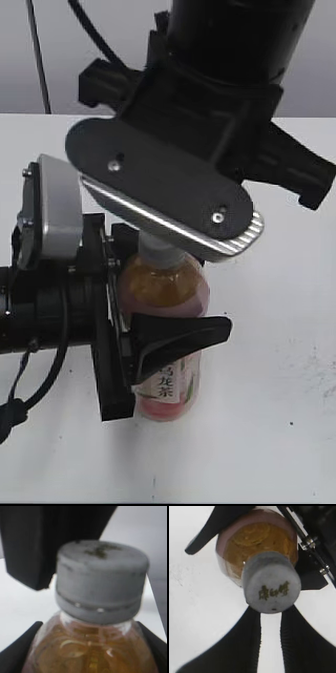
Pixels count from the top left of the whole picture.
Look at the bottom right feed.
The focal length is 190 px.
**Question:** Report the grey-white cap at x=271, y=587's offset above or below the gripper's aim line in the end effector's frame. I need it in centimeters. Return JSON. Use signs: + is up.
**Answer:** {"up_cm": 3.1}

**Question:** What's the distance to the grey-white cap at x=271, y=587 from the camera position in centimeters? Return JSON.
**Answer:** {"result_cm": 8.9}

